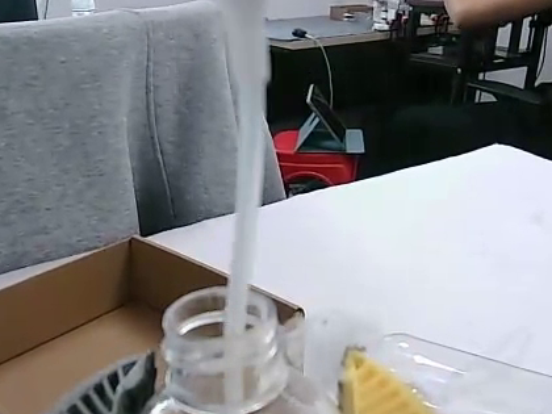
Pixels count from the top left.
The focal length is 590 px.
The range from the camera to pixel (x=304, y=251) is 18.8 inches.
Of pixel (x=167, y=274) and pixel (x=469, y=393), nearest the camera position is pixel (x=469, y=393).
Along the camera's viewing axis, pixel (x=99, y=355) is 13.9 inches out.
